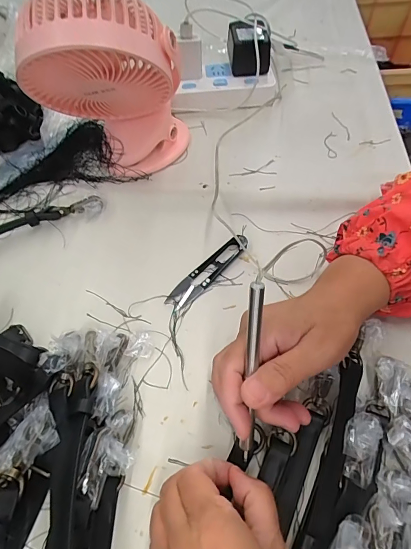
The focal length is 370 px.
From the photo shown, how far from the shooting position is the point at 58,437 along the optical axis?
0.864 ft

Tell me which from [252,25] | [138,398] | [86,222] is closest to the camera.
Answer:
[138,398]

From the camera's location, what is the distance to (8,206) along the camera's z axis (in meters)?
0.401

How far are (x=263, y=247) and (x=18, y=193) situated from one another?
272 mm

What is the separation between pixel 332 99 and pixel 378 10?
1.087m

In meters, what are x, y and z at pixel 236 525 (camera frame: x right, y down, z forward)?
(0.017, 0.138, 0.202)

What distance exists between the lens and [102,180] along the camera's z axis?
1.349ft

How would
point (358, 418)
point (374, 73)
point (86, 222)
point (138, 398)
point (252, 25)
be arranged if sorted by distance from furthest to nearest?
point (374, 73) → point (252, 25) → point (86, 222) → point (138, 398) → point (358, 418)

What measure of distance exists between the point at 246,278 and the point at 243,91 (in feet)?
0.850

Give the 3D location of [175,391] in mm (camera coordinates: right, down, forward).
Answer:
(-25, 98, 307)

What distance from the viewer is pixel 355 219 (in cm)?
32.7

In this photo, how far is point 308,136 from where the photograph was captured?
0.456 metres

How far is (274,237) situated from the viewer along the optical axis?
38.6 cm

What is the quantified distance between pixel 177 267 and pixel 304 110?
0.285 m

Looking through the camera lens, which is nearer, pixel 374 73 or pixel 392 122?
pixel 392 122

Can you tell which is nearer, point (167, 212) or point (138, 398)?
point (138, 398)

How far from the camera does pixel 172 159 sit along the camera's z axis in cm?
43.5

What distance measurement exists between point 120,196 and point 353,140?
11.37 inches

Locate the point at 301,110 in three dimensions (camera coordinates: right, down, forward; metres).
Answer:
(0.127, -0.217, 0.484)

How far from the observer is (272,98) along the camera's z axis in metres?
0.475

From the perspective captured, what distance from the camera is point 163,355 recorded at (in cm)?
32.3

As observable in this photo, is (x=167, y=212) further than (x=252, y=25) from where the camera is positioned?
No

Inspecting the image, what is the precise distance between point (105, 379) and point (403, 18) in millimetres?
1635
